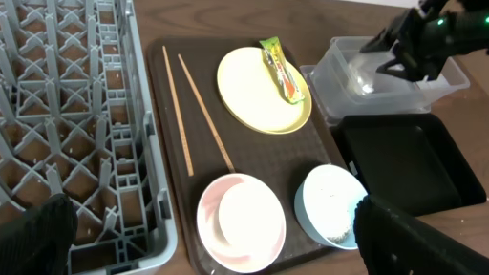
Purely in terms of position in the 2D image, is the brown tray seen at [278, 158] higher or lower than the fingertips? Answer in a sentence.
In the 2D image, the brown tray seen at [278, 158] appears higher than the fingertips.

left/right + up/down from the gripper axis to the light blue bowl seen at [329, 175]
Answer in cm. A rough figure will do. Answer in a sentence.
To line the gripper up with the light blue bowl seen at [329, 175] in its own frame, it should move 19cm to the right and 24cm down.

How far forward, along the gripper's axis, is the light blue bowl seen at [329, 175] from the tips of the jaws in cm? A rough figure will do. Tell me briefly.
About 32cm.

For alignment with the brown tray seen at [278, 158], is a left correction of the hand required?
Nope

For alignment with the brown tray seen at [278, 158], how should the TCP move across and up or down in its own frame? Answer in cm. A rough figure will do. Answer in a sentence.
In the gripper's own frame, pointing the fingers straight at the brown tray seen at [278, 158] calls for a shift of 11cm to the right and 23cm down.

